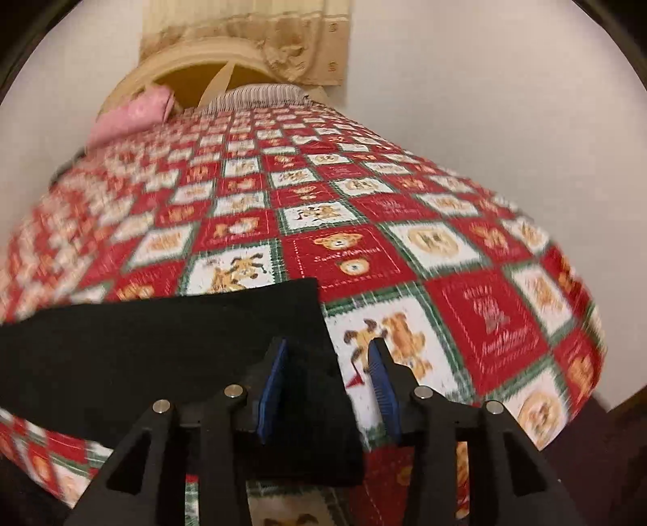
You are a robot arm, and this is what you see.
[request] how far away is the point at 408,77 from the point at 447,121
In m, please.
[reply] 0.529 m
[request] i need the depth for the point at 208,416
In m, please.
[reply] 0.063 m
[request] Give me the range from the camera to the point at 408,77. In m, please.
[reply] 1.196 m
[request] Depth reading at the point at 264,138? In m, please.
[reply] 0.597 m
